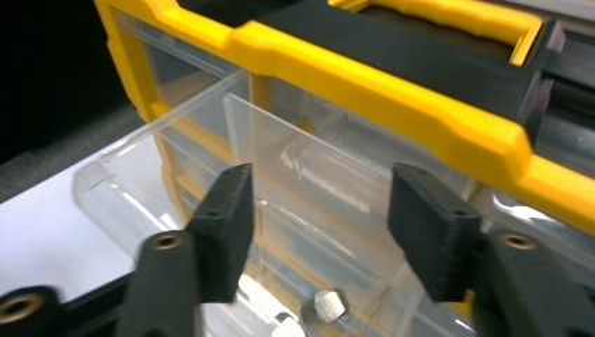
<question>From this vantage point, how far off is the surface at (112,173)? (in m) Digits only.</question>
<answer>0.114</answer>
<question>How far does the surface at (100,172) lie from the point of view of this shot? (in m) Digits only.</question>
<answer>0.111</answer>
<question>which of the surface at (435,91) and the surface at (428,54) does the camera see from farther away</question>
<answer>surface at (428,54)</answer>
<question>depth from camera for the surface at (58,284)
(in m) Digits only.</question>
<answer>0.364</answer>
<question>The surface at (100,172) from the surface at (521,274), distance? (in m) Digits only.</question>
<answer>0.127</answer>
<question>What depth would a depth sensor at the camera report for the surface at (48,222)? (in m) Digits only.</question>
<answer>0.419</answer>
